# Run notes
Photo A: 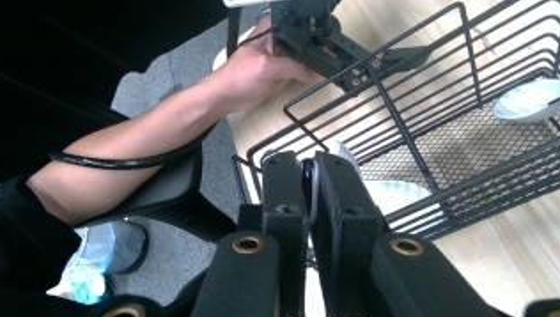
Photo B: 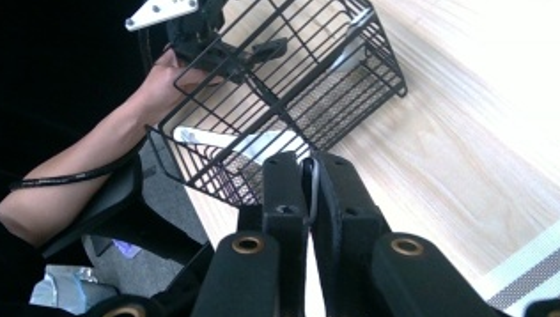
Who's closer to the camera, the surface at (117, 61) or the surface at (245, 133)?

That's the surface at (245, 133).

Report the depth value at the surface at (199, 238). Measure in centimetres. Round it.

Around 129 cm.

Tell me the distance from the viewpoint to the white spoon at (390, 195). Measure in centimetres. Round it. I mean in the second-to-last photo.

28 cm.

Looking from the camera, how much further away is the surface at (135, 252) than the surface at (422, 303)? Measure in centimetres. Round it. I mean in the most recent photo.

Depth difference is 134 cm.

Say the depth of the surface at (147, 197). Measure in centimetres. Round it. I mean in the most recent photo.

148 cm.

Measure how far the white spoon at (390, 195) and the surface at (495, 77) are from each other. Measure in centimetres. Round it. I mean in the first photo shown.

About 15 cm, straight-line.

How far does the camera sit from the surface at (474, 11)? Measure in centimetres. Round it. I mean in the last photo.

I'd estimate 38 cm.

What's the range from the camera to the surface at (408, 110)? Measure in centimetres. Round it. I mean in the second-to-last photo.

About 35 cm.

